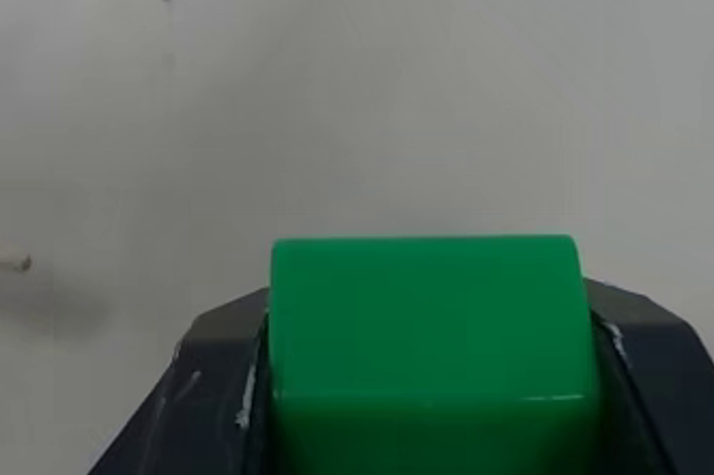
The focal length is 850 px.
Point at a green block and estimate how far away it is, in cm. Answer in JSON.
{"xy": [431, 357], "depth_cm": 7.3}
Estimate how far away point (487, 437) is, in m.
0.072
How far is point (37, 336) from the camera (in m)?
0.119
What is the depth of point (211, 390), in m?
0.068
